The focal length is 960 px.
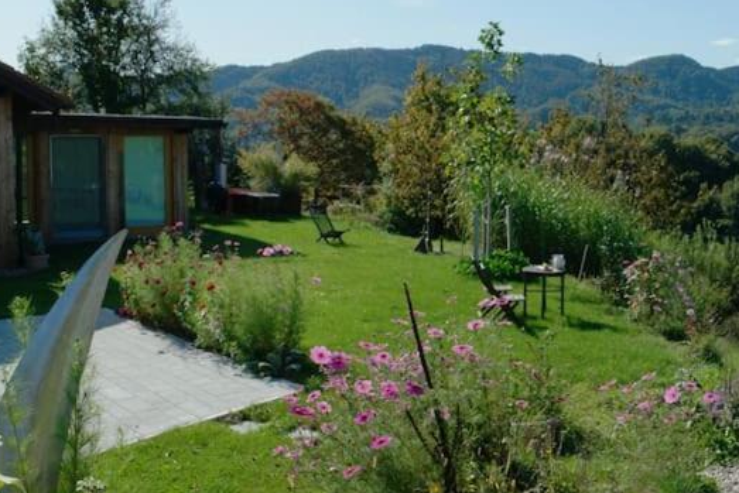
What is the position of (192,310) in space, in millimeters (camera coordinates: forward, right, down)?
(9708, -1679, 603)

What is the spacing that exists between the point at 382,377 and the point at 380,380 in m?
0.04

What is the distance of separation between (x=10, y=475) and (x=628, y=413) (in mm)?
3555

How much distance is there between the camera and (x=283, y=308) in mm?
8688

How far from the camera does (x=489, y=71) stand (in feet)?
47.5

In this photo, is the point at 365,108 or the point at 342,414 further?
the point at 365,108

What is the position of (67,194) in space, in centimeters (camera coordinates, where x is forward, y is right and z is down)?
(1726, -509, -92)

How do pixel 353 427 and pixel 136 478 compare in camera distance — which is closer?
pixel 353 427

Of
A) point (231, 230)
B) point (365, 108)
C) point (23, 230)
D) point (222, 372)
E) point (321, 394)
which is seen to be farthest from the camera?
point (365, 108)

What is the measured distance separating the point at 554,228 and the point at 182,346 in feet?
19.5

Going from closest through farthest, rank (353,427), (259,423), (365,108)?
(353,427), (259,423), (365,108)

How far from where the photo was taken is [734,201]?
74.4 feet

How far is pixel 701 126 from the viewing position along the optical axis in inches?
1800

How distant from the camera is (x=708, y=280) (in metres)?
11.5

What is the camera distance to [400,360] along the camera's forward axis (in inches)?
209

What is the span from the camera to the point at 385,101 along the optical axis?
3092 inches

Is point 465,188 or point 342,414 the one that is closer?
point 342,414

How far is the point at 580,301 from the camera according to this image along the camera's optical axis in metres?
11.5

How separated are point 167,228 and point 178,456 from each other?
1074 centimetres

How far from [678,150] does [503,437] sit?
20.9 m

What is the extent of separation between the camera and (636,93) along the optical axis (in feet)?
61.3

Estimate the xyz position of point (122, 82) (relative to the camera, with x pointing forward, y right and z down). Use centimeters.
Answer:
(2812, -689, -465)

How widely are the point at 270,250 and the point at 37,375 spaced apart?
18.7ft
